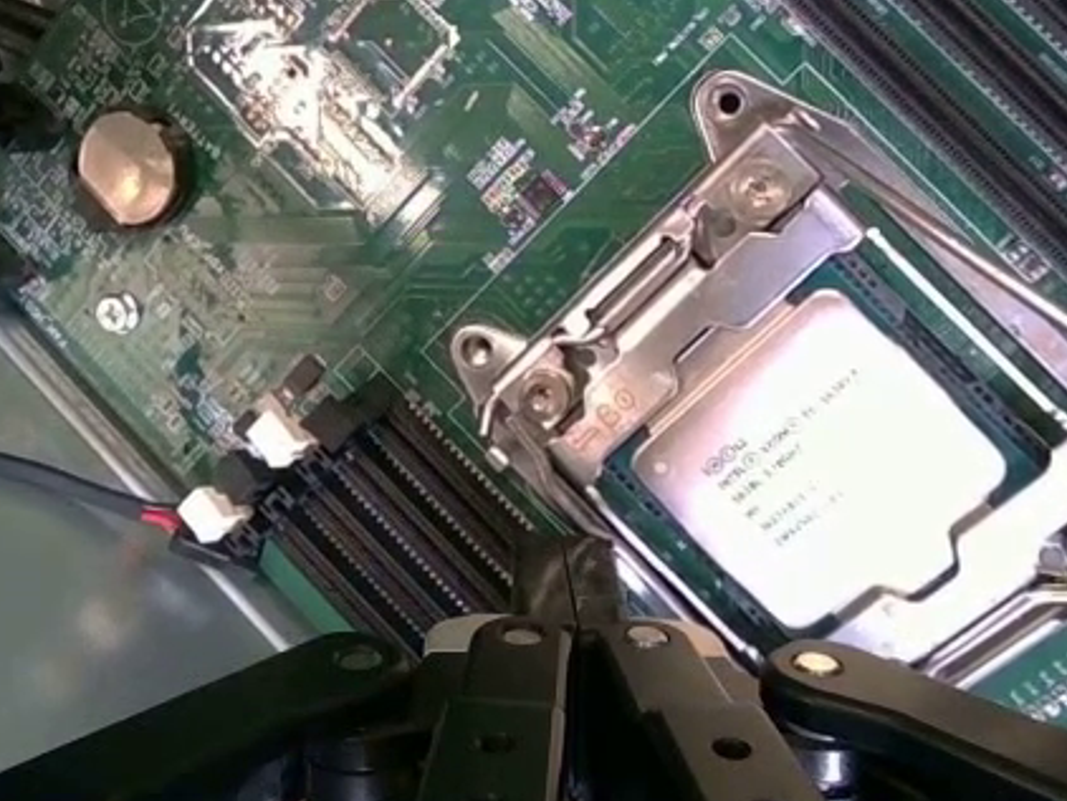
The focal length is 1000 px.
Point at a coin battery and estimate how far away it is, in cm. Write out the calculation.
Pixel: (130, 162)
Edge pixels: (132, 109), (132, 228)
Span in the image = 228 − 109 = 119 px
Real span ≈ 2.1 cm
Distance = focal length × real span / span in the image = 1000 × 2.1 / 119 = 17.6 cm
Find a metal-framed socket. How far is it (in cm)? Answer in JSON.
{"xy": [737, 226], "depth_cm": 14.7}
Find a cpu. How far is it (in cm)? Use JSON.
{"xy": [840, 451], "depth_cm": 14.6}
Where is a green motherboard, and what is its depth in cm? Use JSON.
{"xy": [436, 59], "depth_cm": 16.0}
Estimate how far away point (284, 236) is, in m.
0.17
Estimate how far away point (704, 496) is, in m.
0.15
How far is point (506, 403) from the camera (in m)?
0.16
